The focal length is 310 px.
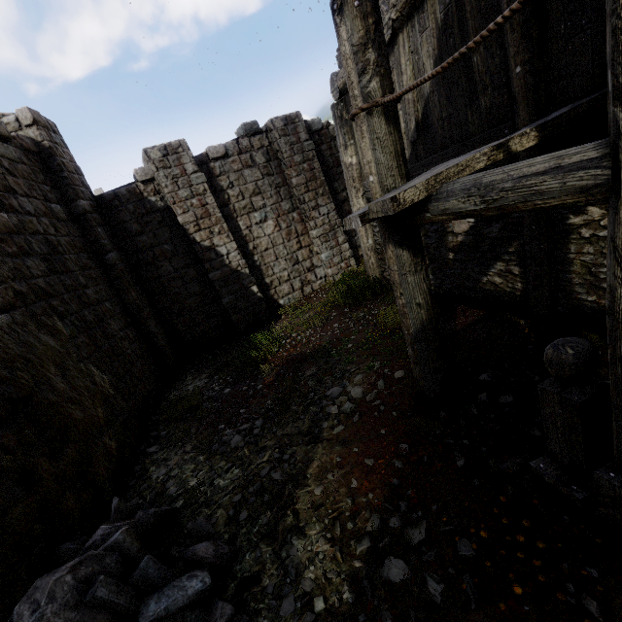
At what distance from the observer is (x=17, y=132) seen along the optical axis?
740 cm

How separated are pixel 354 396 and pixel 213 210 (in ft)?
26.3

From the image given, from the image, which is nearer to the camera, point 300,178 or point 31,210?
point 31,210

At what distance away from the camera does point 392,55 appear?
5.50 metres

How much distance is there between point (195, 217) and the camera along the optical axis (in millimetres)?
9961

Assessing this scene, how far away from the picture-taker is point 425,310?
11.9ft

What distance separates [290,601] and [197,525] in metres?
1.57

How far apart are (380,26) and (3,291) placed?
19.9 ft

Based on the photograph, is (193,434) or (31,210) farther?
(31,210)

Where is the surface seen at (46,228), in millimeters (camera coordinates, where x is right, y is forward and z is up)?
(-5592, 6566, 1734)

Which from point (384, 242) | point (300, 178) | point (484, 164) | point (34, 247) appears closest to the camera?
point (484, 164)

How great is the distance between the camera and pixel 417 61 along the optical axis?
5027mm

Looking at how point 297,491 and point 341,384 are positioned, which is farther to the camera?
point 341,384

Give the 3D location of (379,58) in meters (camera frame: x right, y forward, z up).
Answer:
(0.62, 2.82, 2.29)

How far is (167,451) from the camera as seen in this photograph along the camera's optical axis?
559 cm

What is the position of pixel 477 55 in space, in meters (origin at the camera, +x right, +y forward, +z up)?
(2.19, 4.08, 3.35)

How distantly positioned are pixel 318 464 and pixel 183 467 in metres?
2.42

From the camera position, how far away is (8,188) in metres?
5.93

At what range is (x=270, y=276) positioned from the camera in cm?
1179

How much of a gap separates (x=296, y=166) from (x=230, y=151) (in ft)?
7.69

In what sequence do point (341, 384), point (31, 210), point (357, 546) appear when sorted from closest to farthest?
point (357, 546), point (341, 384), point (31, 210)

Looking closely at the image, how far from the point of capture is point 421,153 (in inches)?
224

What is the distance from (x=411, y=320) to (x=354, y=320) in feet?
13.8
